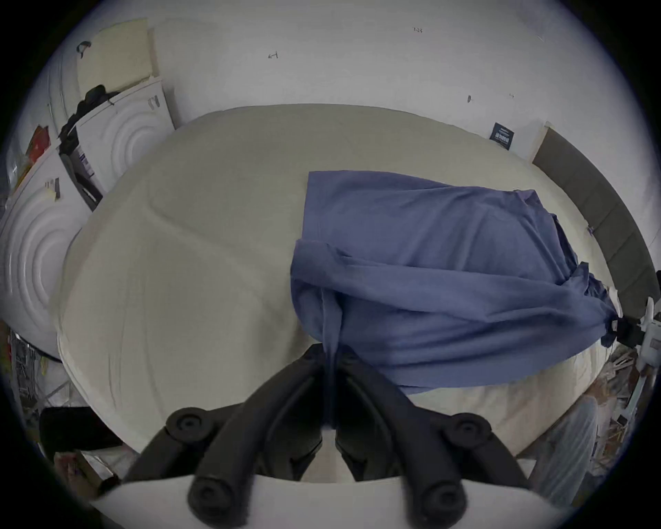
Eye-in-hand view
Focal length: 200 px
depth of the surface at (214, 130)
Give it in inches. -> 19.5 in.
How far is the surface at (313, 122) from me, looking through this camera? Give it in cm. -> 48.5 cm.
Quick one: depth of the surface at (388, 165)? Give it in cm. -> 32.5 cm.
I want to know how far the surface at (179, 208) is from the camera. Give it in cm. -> 25.9 cm.
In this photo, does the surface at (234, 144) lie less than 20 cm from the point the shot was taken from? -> No.
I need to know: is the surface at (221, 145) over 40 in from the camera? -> No.
